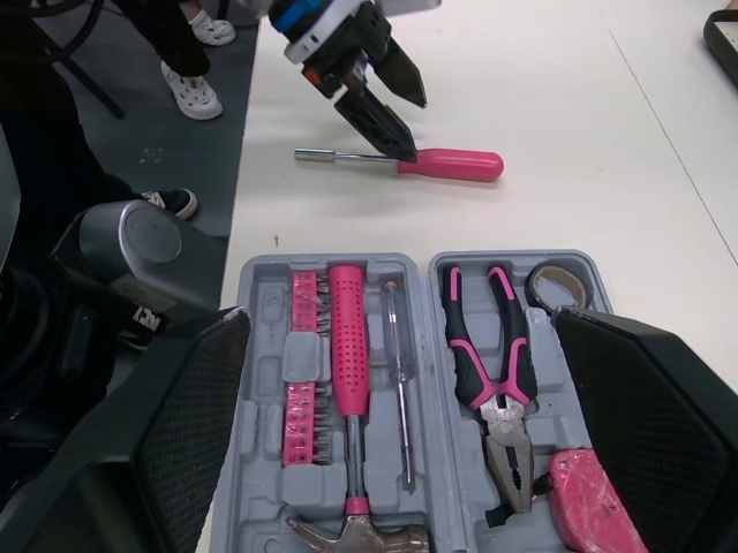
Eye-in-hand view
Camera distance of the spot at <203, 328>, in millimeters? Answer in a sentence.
The spot at <203, 328> is at a depth of 80 millimeters.

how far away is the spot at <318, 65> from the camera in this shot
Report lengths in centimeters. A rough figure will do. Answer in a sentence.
The estimated depth of the spot at <318, 65> from the camera is 30 centimeters.

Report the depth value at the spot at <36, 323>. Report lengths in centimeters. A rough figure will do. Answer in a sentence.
The distance from the camera to the spot at <36, 323> is 29 centimeters.

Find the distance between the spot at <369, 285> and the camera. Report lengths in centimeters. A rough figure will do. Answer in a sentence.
Seen from the camera, the spot at <369, 285> lies at a depth of 31 centimeters.

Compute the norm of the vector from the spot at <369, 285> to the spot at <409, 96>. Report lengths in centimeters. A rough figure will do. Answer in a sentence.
The estimated distance from the spot at <409, 96> to the spot at <369, 285> is 18 centimeters.

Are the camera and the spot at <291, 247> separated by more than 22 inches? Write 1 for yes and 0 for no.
0

